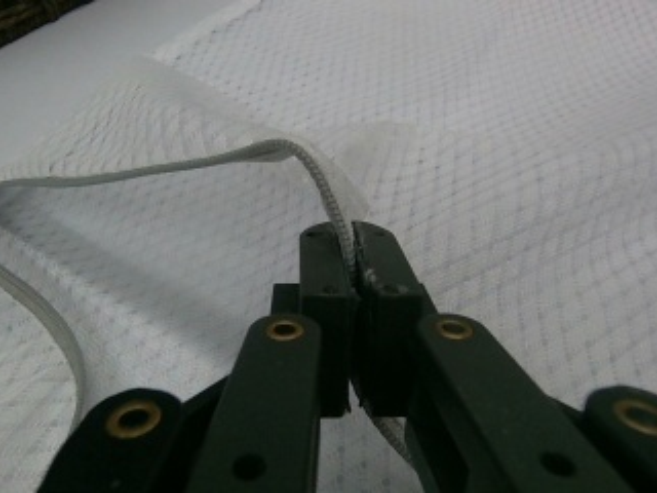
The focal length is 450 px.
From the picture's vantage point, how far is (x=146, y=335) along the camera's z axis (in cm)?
13.5

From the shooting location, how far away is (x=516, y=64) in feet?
0.74

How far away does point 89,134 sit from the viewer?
19.3 centimetres

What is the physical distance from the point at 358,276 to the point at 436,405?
31mm

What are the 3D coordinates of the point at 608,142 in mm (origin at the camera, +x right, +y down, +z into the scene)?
(117, -43, 188)

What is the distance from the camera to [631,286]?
146 mm

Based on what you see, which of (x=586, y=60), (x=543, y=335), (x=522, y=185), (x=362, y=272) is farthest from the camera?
(x=586, y=60)

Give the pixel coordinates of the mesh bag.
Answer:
[549,155]

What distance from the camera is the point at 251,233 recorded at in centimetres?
15.5

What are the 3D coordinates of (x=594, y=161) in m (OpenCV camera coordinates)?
(0.107, -0.034, 0.181)

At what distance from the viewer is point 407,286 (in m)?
0.08

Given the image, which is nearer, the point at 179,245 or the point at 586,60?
the point at 179,245

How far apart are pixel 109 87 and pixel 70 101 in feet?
0.06

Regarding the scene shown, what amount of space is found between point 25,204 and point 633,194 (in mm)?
231

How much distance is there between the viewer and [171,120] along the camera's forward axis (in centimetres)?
19.7

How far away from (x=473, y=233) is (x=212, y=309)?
0.305 ft

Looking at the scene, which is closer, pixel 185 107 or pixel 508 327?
pixel 508 327

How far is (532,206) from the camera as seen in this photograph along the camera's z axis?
166 millimetres
